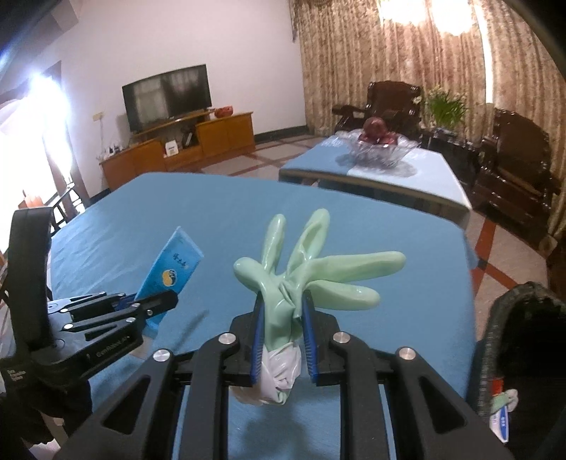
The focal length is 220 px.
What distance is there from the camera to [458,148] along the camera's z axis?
4.430 ft

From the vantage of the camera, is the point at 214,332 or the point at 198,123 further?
the point at 198,123

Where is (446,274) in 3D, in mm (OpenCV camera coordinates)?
(246, 50, 256)

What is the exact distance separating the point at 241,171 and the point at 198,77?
1.529 m

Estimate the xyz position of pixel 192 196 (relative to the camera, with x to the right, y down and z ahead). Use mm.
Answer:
(-250, -123, 552)

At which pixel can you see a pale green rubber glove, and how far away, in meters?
(308, 272), 0.122 meters

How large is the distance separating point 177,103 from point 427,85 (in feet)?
9.981

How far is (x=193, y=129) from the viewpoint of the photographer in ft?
8.221

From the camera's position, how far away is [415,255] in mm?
296

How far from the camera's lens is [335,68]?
2.526 m

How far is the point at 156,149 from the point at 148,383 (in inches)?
108.98

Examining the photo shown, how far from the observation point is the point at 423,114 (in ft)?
6.028

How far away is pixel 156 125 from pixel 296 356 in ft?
9.681

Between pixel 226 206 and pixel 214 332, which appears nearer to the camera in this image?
pixel 214 332

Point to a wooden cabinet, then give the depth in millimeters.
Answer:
(212, 142), 2521 millimeters

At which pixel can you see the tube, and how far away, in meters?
(170, 280), 0.182 meters

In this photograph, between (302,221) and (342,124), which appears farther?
(342,124)

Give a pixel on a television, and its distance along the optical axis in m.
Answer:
(166, 96), 1.973 m

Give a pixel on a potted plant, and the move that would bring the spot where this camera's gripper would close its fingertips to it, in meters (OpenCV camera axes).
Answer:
(444, 106), offset (1.442, -1.241, 1.126)

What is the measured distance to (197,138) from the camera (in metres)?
2.556

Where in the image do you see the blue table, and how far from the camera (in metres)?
[177,219], 0.457 metres

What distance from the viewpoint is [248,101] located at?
2.826 m

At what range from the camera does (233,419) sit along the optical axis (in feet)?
0.485
